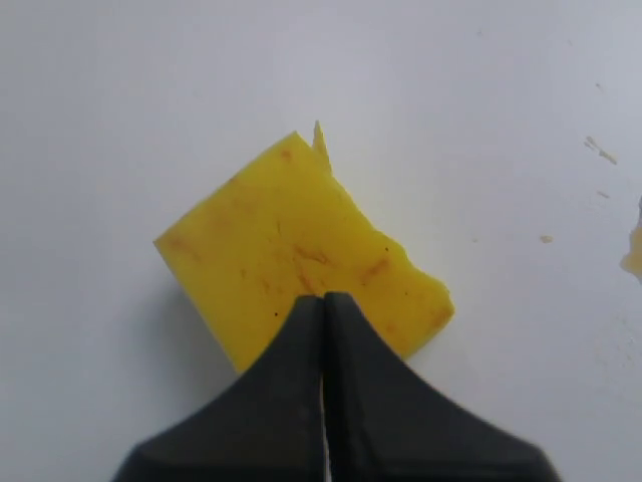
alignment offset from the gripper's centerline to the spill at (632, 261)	Right by 16.3 cm, then down by 4.2 cm.
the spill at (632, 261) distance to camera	26.3 cm.
